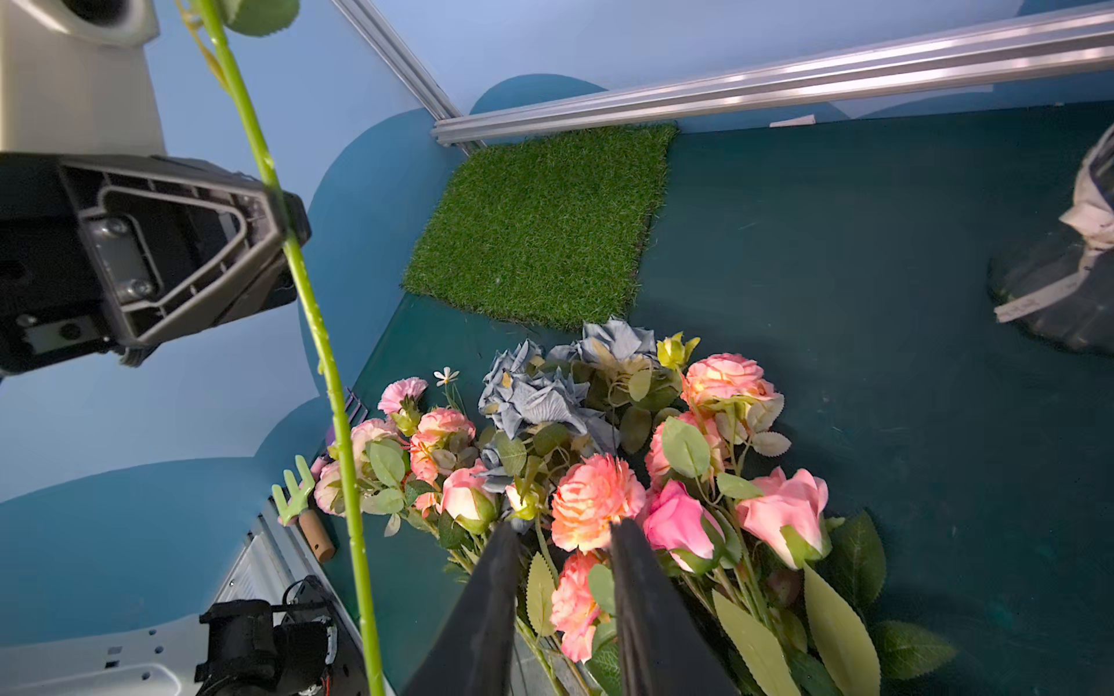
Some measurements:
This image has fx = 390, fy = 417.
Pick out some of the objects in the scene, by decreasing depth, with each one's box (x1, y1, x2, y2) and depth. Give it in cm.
- green garden hand rake: [272, 455, 315, 525], 61.1 cm
- green artificial grass mat: [403, 124, 678, 330], 60.3 cm
- pink rose: [378, 377, 428, 414], 55.3 cm
- pink rose: [351, 419, 403, 463], 51.3 cm
- pink rose: [410, 408, 476, 483], 45.5 cm
- pink rose: [437, 461, 497, 534], 37.9 cm
- yellow flower bud: [657, 333, 700, 372], 36.5 cm
- pink rose: [682, 354, 777, 408], 32.9 cm
- pink rose: [645, 412, 730, 489], 32.4 cm
- pink rose: [552, 454, 646, 552], 28.3 cm
- pink rose: [643, 481, 723, 572], 28.2 cm
- pink rose: [551, 552, 601, 662], 27.5 cm
- pink rose: [736, 467, 829, 569], 27.5 cm

